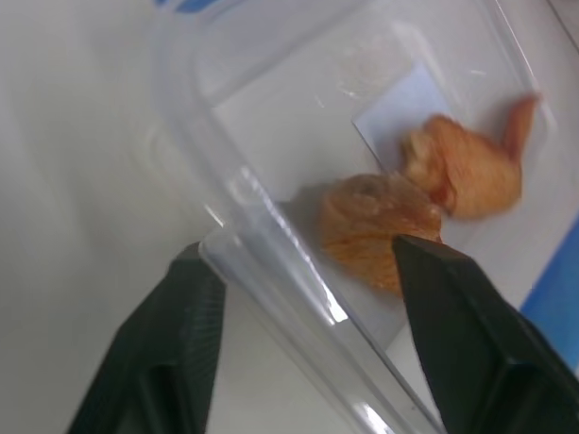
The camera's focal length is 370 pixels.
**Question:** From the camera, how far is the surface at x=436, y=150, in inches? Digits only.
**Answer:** 6.1

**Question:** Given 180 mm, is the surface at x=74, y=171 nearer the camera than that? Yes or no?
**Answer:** Yes.

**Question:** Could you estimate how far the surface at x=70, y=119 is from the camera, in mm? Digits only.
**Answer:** 100

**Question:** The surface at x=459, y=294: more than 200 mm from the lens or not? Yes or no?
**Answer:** No.

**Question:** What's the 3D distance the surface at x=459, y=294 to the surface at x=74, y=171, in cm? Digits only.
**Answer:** 9.8

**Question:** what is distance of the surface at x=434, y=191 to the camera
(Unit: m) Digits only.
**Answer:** 0.153

